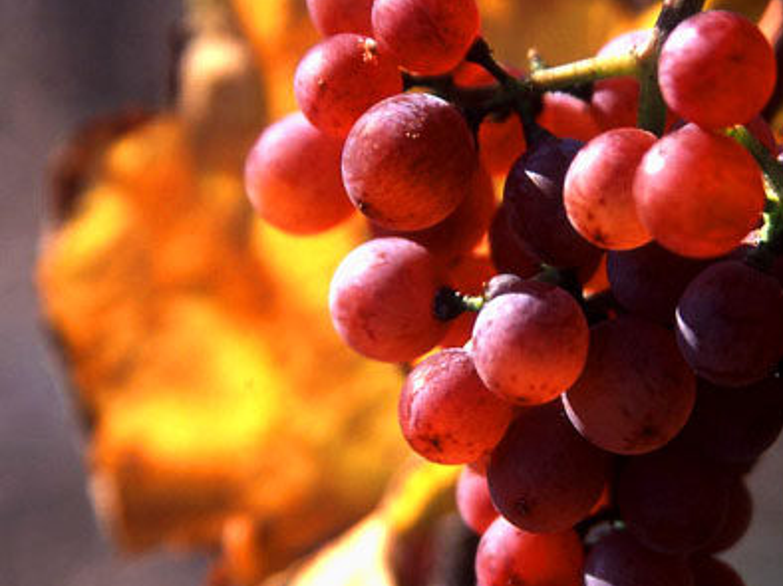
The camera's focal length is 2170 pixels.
- Is the red grape at (x=547, y=207) less than 24 inches away from where the picture was taken? Answer in JSON.
- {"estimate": true}
- What is the direct line distance between the dark purple grape at (x=545, y=471) and pixel (x=533, y=356), in inches? Answer in JSON.
- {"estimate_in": 0.7}
- I want to know how far the red grape at (x=547, y=207) is from pixel (x=537, y=376). [inches] Answer in JSON.
- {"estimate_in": 0.8}
- Distance between pixel (x=231, y=100) and pixel (x=515, y=330) please
[inches] Answer in JSON.
- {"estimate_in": 5.3}
- Estimate how far from the lens the dark purple grape at (x=545, y=471) is. [inches] Answer in JSON.
- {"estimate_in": 10.3}
